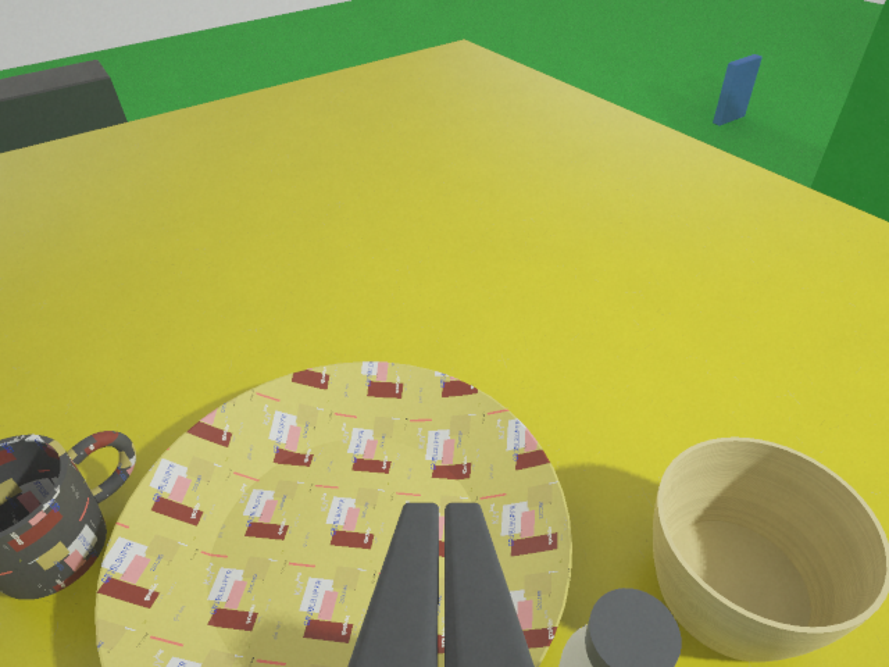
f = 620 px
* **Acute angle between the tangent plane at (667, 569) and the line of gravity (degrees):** 8°
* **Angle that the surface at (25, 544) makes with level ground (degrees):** 89°
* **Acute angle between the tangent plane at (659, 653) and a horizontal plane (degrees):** 0°
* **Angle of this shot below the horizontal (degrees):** 42°
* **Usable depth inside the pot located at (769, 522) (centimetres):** 6.5 cm
